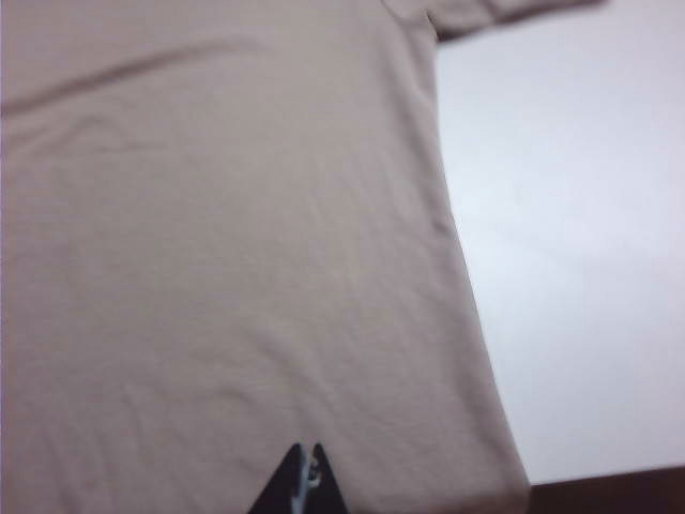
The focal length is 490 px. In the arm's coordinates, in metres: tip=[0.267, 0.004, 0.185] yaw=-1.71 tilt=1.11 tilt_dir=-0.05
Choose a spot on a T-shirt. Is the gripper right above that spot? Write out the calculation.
T-shirt: pixel (237, 286)
Where the gripper would land: (388, 511)
Offset right in the image ≈ -0.090 m
Offset up in the image ≈ 0.120 m
Image right, in the arm's axes = (cos(yaw), sin(yaw)) = (cos(-1.71), sin(-1.71)) = (-0.139, -0.990)
Image up, in the arm's axes = (-sin(yaw), cos(yaw)) = (0.990, -0.139)
Move = offset right × image right + offset up × image up = -0.090 × (-0.139, -0.990) + 0.120 × (0.990, -0.139) = (0.131, 0.072) m
New position = tip + move = (0.267, 0.004) + (0.131, 0.072) = (0.398, 0.076) m
Length of the move = √(0.131² + 0.072²) = 0.149 m
Lined up (within 0.02 m)? 0.149 ≥ 0.02, so no
